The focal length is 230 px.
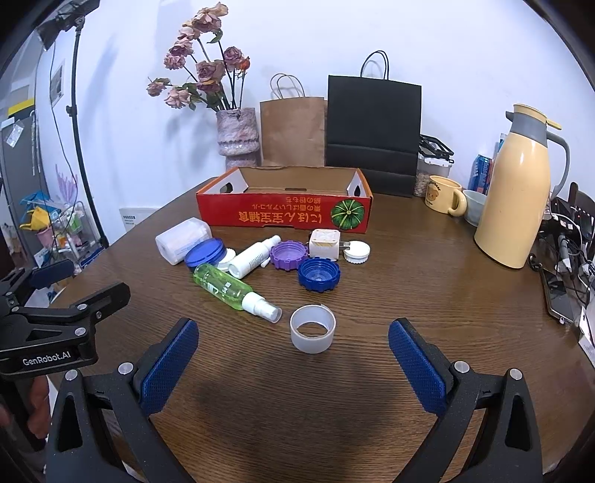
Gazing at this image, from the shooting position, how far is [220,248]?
0.312m

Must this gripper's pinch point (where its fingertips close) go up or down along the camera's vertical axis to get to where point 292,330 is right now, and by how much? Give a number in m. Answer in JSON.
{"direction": "down", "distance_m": 0.036}

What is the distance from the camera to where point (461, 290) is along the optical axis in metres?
0.261

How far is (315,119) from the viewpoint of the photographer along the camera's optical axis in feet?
1.864

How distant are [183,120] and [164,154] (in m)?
0.181

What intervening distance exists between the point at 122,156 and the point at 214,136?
0.597 metres

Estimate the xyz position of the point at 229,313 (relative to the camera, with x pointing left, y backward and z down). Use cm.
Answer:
(7.5, -25.0, 7.2)

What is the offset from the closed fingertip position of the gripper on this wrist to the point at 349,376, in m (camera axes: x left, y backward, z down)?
(-0.049, -0.053, 0.077)

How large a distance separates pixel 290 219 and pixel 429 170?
431 mm

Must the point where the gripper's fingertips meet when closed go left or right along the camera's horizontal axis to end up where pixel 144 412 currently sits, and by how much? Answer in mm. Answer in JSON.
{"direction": "left", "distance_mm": 45}

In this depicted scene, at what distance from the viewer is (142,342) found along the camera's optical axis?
206 mm

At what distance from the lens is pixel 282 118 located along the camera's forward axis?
0.590m

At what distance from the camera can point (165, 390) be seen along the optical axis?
6.5cm

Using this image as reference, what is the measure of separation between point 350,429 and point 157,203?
114.3cm

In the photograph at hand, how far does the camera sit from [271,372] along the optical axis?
18.9 centimetres

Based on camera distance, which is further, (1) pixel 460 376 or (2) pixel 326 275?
(2) pixel 326 275

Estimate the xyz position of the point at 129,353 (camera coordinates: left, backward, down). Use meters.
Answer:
(0.188, -0.191, 0.115)

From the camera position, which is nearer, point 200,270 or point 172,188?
point 200,270

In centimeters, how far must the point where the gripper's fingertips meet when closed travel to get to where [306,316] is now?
10.8

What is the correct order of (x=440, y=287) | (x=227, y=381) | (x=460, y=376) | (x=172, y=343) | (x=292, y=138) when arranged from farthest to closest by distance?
(x=292, y=138) > (x=440, y=287) > (x=227, y=381) > (x=172, y=343) > (x=460, y=376)

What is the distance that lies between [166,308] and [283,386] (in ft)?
0.580

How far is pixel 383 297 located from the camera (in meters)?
0.266

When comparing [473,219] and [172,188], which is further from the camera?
[172,188]

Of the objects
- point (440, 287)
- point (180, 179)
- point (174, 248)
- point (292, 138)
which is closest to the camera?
point (440, 287)

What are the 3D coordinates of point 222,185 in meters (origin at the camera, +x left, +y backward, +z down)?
(0.164, -0.489, -0.152)

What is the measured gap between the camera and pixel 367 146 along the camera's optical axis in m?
0.530

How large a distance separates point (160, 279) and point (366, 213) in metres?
0.350
